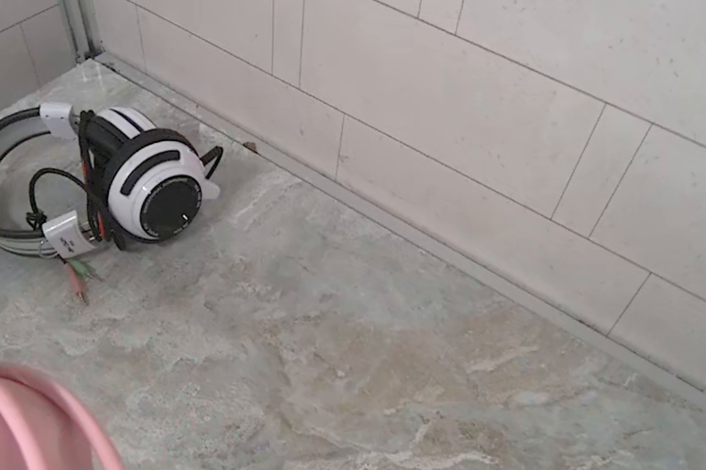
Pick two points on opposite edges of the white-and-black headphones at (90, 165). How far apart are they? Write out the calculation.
True size ≈ 12.7 cm
Edge pixels: (86, 252), (94, 112)
Apparent size = √((94 − 86)² + (252 − 112)²) = 140 px
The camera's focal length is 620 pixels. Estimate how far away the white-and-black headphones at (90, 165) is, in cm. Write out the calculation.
Distance = focal length × true size ÷ apparent size = 620 × 12.7 ÷ 140 = 56.2 cm
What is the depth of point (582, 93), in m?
0.498
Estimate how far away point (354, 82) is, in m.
0.631
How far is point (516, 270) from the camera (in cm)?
64.0
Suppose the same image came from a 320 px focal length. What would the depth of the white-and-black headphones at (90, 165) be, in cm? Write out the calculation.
Distance = focal length × true size ÷ apparent size = 320 × 12.7 ÷ 140 = 29.0 cm
